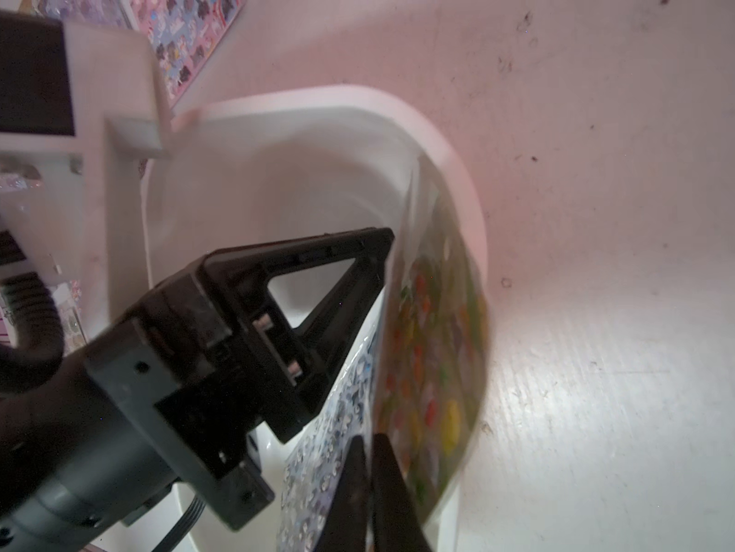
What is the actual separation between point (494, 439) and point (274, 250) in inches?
5.40

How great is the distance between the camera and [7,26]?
8.7cm

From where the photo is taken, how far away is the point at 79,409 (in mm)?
97

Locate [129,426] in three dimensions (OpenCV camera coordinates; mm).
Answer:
(-74, 44, 97)

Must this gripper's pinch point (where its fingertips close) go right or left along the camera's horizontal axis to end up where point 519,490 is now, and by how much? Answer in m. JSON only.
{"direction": "right", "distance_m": 0.075}

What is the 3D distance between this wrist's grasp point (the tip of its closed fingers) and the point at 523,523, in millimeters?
117

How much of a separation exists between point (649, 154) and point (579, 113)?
2.8cm

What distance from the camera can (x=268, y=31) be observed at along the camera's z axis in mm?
186

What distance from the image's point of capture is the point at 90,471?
0.318 feet

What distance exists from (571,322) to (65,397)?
0.187 metres

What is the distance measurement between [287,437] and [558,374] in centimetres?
11.8

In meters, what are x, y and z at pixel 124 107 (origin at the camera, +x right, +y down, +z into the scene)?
(-0.078, -0.050, 0.099)

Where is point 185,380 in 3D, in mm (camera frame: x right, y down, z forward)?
(-54, 29, 92)

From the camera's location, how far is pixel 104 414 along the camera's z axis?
96 mm

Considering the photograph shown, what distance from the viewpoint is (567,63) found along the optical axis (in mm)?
121

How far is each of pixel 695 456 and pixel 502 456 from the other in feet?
0.236

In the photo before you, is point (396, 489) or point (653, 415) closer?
point (396, 489)

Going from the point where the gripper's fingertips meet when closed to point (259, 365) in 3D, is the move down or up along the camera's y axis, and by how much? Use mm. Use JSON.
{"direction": "up", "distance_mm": 22}

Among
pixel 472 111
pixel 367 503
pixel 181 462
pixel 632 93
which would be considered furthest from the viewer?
pixel 472 111

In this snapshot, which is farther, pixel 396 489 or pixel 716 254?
pixel 716 254

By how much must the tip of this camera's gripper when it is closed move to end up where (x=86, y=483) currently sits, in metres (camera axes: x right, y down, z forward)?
(-0.090, 0.010, 0.002)

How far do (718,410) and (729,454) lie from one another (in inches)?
0.62

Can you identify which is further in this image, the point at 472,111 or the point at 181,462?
the point at 472,111

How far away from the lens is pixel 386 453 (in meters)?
0.085

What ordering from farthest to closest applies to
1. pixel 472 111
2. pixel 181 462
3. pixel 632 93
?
pixel 472 111 → pixel 632 93 → pixel 181 462

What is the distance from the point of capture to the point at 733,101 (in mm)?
101

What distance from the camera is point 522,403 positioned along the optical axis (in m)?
0.147
